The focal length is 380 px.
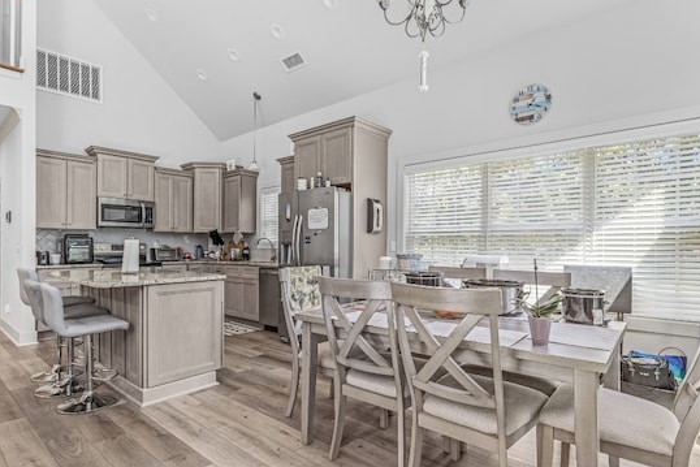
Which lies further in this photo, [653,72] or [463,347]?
[653,72]

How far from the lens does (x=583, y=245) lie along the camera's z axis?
3.37 metres

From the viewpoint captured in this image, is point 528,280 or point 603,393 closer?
point 603,393

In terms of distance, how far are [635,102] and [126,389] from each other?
4.69 m

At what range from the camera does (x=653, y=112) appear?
3.06 metres

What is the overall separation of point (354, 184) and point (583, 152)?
7.55 feet

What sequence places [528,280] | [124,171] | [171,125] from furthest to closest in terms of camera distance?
[171,125], [124,171], [528,280]

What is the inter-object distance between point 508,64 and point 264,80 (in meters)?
3.36

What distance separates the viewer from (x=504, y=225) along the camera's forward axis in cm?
385

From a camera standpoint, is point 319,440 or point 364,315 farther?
point 319,440

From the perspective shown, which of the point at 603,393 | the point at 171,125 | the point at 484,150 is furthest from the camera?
the point at 171,125

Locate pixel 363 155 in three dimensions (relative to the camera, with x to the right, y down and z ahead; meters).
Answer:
(0.16, -0.93, 4.54)

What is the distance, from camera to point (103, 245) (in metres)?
5.71

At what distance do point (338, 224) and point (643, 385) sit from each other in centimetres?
310

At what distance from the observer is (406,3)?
3.86 m

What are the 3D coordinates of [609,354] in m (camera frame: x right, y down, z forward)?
(0.97, 0.45, 1.40)

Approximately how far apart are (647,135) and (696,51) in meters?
0.65

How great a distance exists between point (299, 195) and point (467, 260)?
7.44ft

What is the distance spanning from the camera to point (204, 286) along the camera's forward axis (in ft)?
10.2

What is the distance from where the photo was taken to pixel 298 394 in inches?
117

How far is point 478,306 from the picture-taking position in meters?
1.39

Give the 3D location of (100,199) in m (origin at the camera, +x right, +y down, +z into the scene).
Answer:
(-3.56, -0.48, 5.45)

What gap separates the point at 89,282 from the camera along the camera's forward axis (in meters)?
2.48
